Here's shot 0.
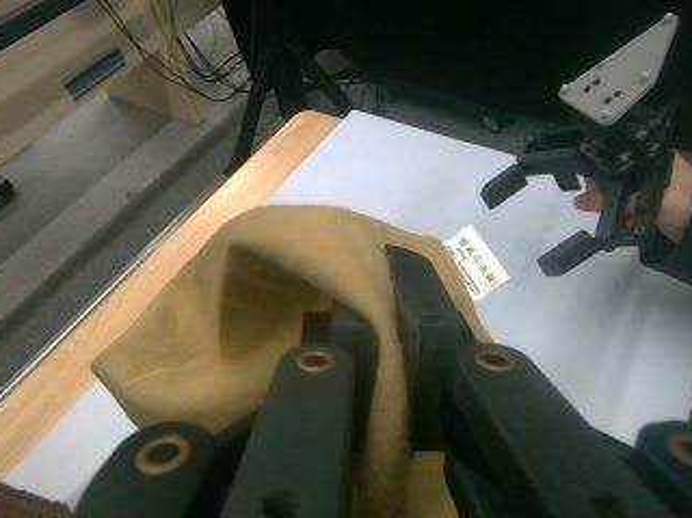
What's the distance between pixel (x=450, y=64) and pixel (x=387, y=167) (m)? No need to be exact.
About 1.0 meters.
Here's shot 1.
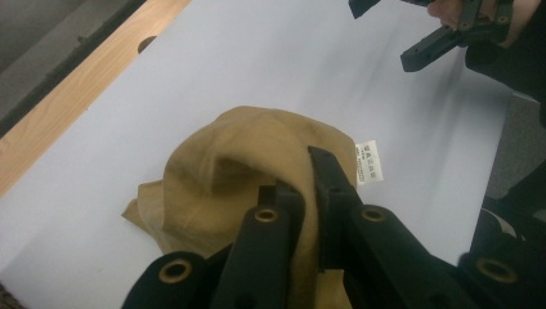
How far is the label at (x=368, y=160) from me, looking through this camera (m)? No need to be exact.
About 0.3 meters.
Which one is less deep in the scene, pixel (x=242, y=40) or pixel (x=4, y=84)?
Pixel (x=242, y=40).
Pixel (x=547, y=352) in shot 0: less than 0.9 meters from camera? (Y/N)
Y.
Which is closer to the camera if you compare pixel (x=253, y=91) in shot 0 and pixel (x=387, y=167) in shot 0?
Pixel (x=387, y=167) in shot 0.
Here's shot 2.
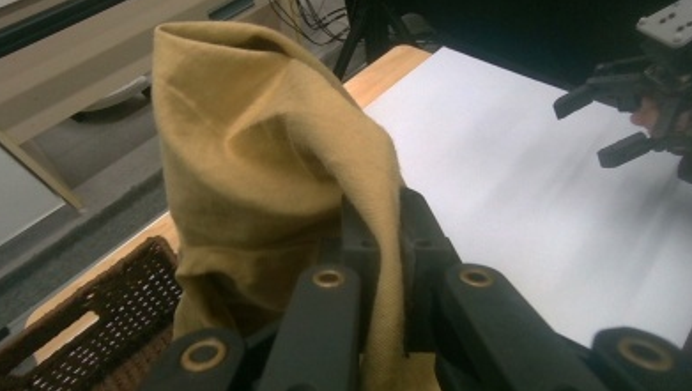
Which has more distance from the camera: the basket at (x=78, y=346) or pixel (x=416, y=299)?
The basket at (x=78, y=346).
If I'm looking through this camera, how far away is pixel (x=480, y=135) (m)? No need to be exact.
About 0.6 meters.
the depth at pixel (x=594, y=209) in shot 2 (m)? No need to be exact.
About 0.5 meters.
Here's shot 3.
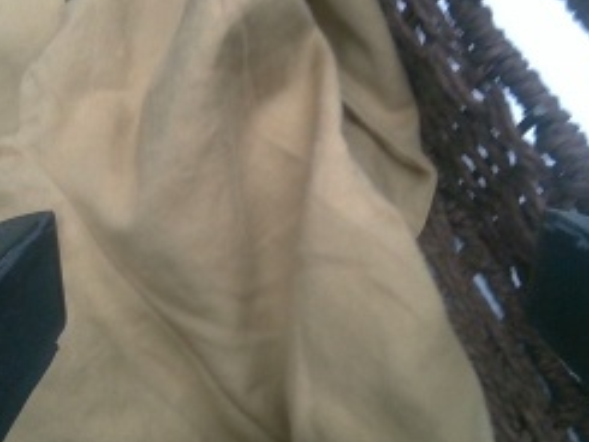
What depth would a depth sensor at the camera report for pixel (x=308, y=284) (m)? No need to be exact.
About 0.1 meters.
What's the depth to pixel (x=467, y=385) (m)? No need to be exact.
About 0.1 meters.
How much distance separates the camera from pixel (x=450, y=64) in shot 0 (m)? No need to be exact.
About 1.4 meters.
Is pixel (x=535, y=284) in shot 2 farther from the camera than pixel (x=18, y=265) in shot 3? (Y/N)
Y.
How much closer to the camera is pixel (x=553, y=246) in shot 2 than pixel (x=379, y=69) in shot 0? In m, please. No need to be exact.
1.2 meters.
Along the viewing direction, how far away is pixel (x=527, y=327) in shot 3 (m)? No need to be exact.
About 0.2 meters.
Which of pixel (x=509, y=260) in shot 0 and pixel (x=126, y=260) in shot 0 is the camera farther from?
Pixel (x=126, y=260) in shot 0.
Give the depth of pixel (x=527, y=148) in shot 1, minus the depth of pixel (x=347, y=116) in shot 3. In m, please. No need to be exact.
0.8 meters.
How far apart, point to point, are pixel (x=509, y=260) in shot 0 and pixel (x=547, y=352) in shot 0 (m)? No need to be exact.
About 0.1 meters.
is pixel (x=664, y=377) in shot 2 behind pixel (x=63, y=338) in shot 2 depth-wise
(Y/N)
N.
